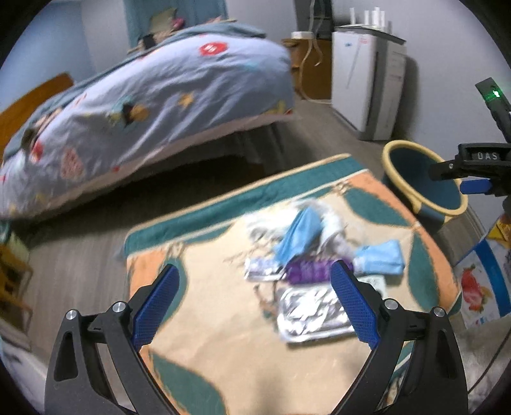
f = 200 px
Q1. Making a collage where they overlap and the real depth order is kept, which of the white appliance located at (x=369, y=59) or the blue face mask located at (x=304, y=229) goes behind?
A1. the white appliance

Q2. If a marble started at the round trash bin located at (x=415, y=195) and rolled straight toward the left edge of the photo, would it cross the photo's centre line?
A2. yes

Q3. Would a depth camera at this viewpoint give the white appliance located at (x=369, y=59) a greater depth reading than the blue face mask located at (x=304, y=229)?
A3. yes

